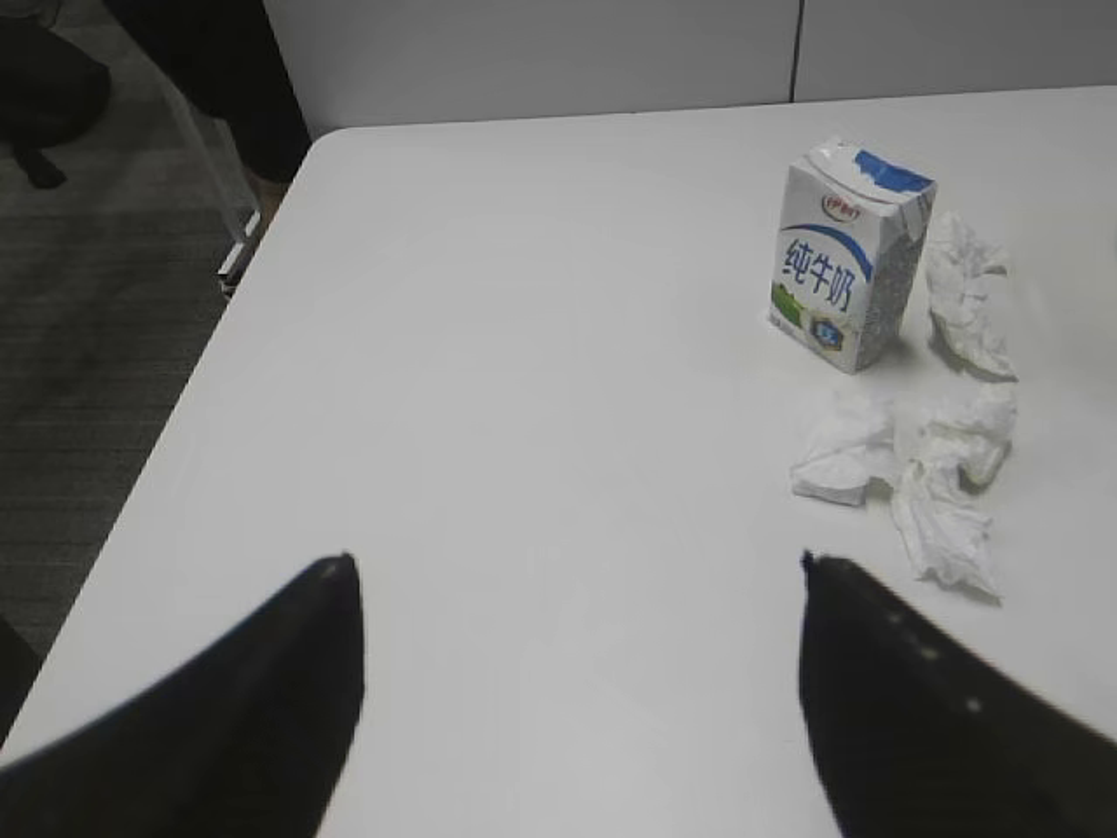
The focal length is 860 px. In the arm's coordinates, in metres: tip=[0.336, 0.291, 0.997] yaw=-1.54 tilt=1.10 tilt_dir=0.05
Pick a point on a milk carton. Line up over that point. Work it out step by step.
Milk carton: pixel (847, 261)
Where the gripper would land: below the image
Gap right in the image ~ 0.138 m
Gap up in the image ~ 0.296 m
Image right, in the arm's axes = (cos(yaw), sin(yaw)) = (cos(-1.54), sin(-1.54)) = (0.031, -1.000)
Image up, in the arm's axes = (-sin(yaw), cos(yaw)) = (1.000, 0.031)
Move = gap right * image right + gap up * image up = 0.138 * (0.031, -1.000) + 0.296 * (1.000, 0.031) = (0.300, -0.129) m
Goal = tip + move = (0.336, 0.291) + (0.300, -0.129) = (0.636, 0.162) m
Distance to move = sqrt(0.300**2 + (-0.129)**2) = 0.327 m
Lined up already (within 0.02 m)? 0.327 >= 0.02, so no
